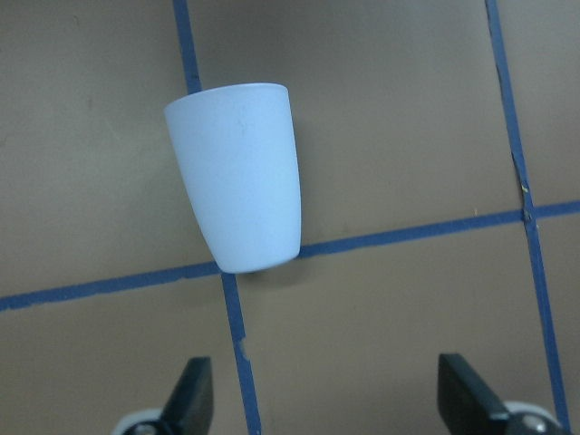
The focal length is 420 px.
Looking at point (x=416, y=207) and point (x=188, y=370), what sits nearer the lens is point (x=188, y=370).
The estimated distance from point (x=416, y=207) to point (x=505, y=195) is 7 centimetres.
From point (x=51, y=384) to point (x=26, y=349) it is 3 centimetres.
The distance between the lens and point (x=26, y=349) is 29 centimetres.
The distance from the camera to point (x=505, y=195) is 33 centimetres.
In camera coordinates, point (x=51, y=384) has a depth of 29 centimetres.
